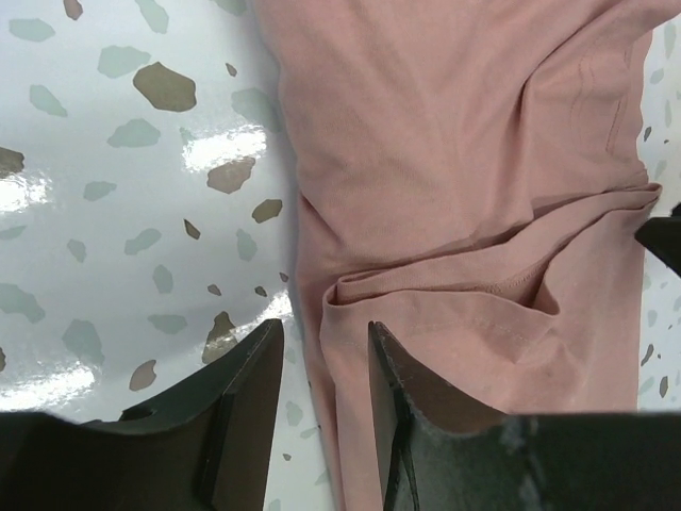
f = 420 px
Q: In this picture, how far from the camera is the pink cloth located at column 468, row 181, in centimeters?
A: 19.4 centimeters
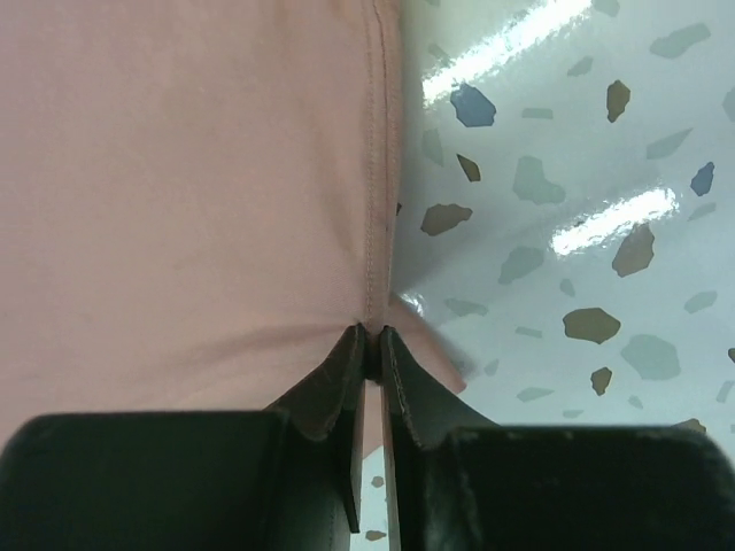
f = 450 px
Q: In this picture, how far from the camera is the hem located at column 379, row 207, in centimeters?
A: 16.6 centimeters
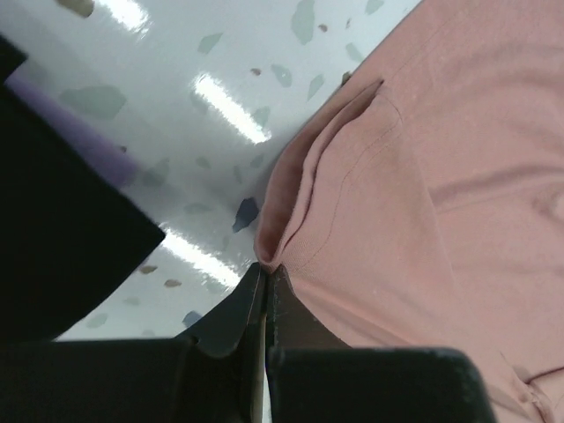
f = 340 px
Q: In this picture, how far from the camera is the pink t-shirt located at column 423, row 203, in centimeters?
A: 22.7 centimeters
